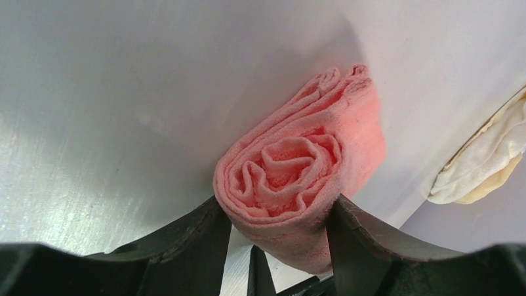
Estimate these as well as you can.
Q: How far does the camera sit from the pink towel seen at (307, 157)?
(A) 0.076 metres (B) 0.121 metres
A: (B)
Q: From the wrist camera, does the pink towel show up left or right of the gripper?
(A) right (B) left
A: (A)
